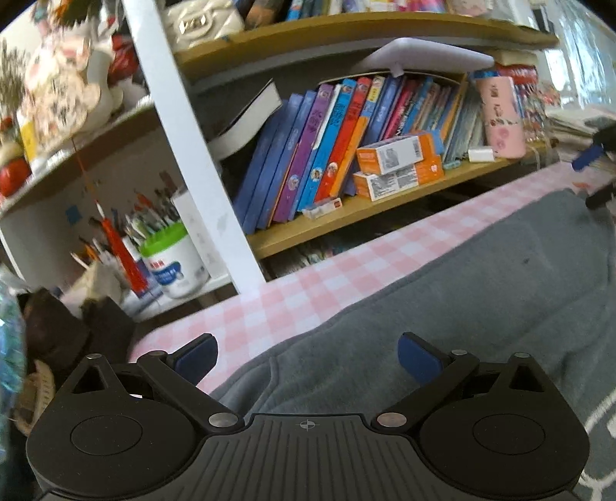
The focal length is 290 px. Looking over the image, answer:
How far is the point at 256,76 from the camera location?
411 millimetres

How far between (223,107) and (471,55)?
43.6 cm

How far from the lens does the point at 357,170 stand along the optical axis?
443 mm

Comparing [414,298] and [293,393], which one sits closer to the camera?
[293,393]

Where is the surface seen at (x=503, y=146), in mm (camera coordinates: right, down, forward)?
(373, -230, 425)

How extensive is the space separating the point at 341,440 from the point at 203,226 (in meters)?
0.41

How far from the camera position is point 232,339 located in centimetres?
30.2

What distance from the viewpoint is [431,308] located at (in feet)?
0.77

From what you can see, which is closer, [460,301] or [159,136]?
[460,301]

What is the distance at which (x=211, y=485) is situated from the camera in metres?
0.04

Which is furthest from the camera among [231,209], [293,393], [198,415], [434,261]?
[231,209]

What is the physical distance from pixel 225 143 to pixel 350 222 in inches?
8.18

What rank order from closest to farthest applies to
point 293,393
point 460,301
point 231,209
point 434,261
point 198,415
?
point 198,415 < point 293,393 < point 460,301 < point 434,261 < point 231,209

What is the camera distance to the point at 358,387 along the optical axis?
0.18 metres

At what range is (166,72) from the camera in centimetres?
25.1

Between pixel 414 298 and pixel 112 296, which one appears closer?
pixel 414 298

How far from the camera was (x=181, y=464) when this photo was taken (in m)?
0.04

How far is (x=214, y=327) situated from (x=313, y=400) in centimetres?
19.4

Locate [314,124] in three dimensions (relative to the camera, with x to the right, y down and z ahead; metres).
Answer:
(0.009, -0.220, 0.409)

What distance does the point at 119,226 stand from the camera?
0.50m

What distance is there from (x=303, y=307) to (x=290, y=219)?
183 mm

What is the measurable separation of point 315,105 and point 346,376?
388mm

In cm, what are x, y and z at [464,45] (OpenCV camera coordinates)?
(35.8, -50.6, 44.0)
